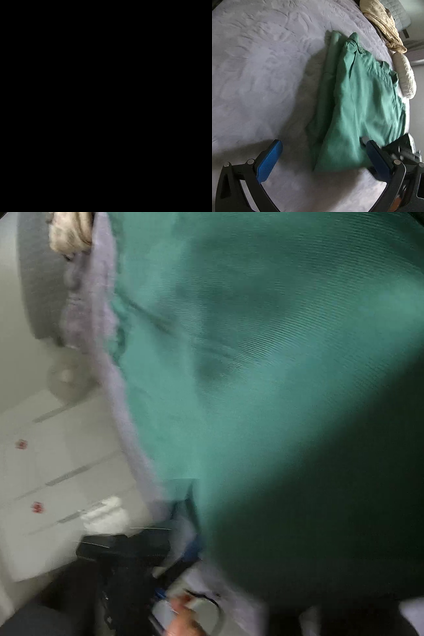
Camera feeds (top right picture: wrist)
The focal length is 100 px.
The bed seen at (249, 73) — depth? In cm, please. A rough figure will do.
9 cm.
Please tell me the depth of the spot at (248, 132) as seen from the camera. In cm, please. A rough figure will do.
Estimated at 9 cm.
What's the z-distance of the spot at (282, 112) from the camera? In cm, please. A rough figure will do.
Approximately 11 cm.
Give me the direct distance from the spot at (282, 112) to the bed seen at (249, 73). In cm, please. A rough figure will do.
It comes to 6 cm.
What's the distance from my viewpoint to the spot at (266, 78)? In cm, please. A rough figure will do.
Approximately 11 cm.
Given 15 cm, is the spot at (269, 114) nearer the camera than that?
Yes
